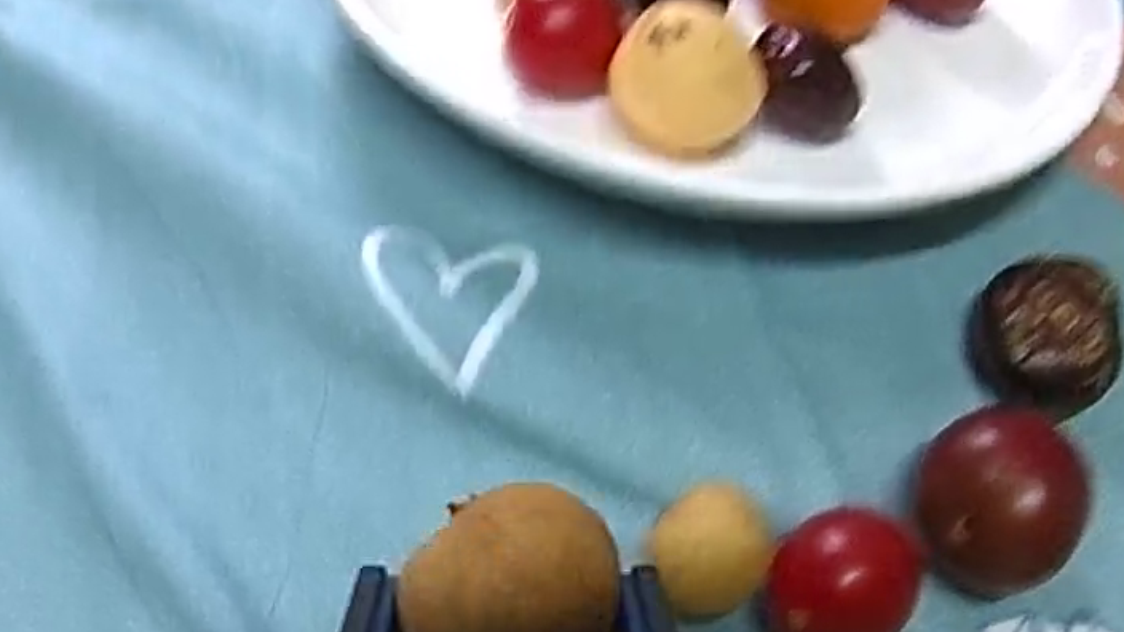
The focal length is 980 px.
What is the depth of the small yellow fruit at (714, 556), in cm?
19.6
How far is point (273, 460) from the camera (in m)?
0.216
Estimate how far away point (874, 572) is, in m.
0.175
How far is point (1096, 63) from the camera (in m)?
0.238
